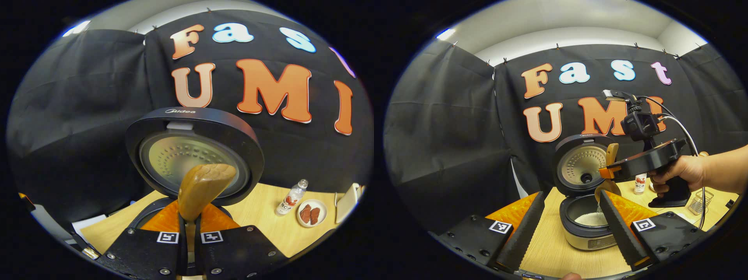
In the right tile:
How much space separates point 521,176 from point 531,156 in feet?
0.797

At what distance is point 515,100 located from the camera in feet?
3.124

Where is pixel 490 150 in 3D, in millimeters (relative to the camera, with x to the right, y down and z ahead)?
(-522, 83, 811)

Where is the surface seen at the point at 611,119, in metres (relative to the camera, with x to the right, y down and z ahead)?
(0.339, -0.157, 0.776)

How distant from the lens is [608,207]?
0.103 m

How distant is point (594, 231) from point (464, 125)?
0.869 metres

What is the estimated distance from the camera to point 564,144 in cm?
35.7

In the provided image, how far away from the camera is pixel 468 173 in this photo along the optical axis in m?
0.569

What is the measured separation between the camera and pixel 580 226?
24.8 centimetres

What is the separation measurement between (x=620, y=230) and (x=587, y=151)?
32.4cm

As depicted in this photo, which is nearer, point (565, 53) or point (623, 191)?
point (623, 191)

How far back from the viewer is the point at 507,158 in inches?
38.68

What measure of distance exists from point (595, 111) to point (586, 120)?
0.303 feet

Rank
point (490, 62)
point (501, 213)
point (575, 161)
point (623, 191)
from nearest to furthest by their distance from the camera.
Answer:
point (501, 213), point (575, 161), point (623, 191), point (490, 62)

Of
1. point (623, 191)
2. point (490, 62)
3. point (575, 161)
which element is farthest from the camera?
point (490, 62)

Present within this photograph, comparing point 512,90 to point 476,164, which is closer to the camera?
point 476,164

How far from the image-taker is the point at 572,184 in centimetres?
42.0

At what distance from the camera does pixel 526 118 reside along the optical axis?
0.964m

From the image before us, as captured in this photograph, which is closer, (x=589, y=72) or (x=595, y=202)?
(x=595, y=202)

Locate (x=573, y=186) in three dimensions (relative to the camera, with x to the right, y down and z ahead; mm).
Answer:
(43, 192, 420)

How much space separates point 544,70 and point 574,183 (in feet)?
2.999

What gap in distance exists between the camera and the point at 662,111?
2.221 ft

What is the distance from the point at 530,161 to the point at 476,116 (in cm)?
61.1
